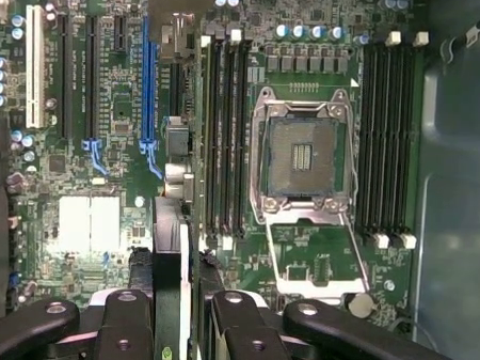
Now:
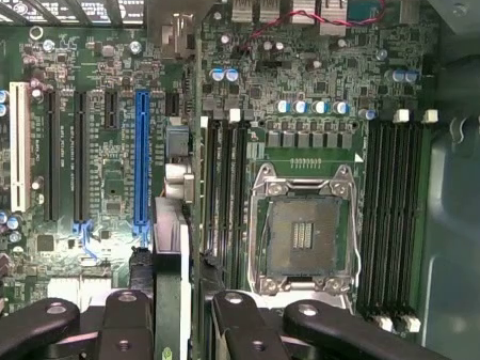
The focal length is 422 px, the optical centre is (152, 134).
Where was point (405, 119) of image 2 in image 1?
[397, 40]
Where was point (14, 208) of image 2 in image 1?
[29, 125]
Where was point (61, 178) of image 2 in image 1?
[73, 100]
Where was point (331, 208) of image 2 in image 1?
[328, 131]
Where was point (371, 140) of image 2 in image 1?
[366, 65]
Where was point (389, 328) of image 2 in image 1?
[386, 244]
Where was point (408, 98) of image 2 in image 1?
[400, 26]
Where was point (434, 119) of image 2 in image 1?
[425, 40]
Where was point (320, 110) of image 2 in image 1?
[317, 34]
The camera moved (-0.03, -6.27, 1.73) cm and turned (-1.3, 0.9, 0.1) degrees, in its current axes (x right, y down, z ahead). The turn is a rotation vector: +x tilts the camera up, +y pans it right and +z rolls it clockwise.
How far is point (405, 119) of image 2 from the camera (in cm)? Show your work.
Same point in image 1: (397, 40)
Lens distortion: small
Without the rotation = (397, 40) rotated by (1.3, -0.9, -0.1) degrees = (389, 30)
Disparity in y = 30 - 119 = -89 px
Pixels from centre = 30 - 134 = -104 px
Depth = (focal length · move down - pixels from centre · move ahead) / disparity = (422 · (-6.27) - (-104) · 1.73) / (-89) = (-2645.94 - (-179.92)) / (-89) = -2466.02 / (-89) = 27.7 cm
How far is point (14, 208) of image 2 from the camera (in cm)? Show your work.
Same point in image 1: (29, 125)
Lens distortion: small
Without the rotation = (29, 125) rotated by (1.3, -0.9, -0.1) degrees = (22, 116)
Disparity in y = 116 - 208 = -92 px
Pixels from centre = 116 - 134 = -18 px
Depth = (focal length · move down - pixels from centre · move ahead) / disparity = (422 · (-6.27) - (-18) · 1.73) / (-92) = (-2645.94 - (-31.14)) / (-92) = -2614.8 / (-92) = 28.4 cm
